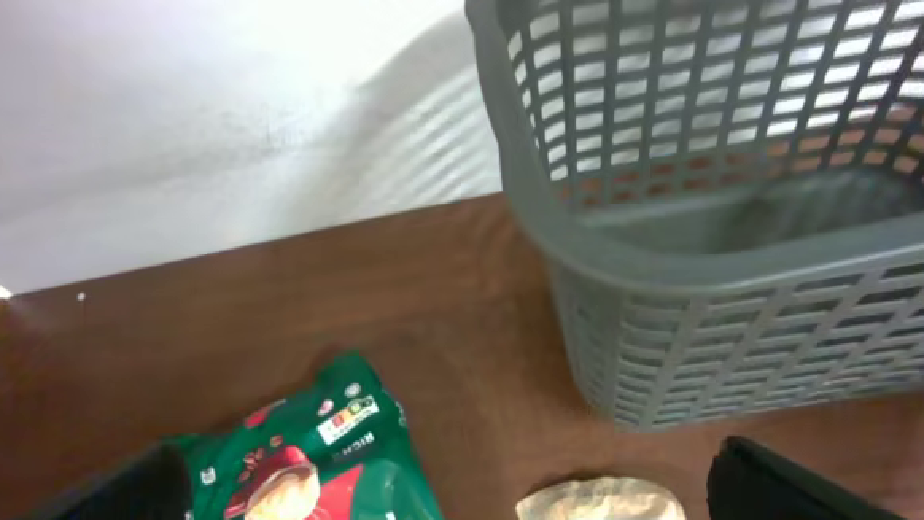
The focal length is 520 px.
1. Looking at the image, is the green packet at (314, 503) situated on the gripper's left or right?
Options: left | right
left
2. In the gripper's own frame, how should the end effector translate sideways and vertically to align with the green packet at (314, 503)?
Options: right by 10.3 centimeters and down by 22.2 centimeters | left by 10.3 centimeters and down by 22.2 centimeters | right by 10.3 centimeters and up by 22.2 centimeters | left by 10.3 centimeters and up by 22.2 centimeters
left by 10.3 centimeters and down by 22.2 centimeters
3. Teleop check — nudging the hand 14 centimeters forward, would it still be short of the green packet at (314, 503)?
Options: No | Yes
Yes
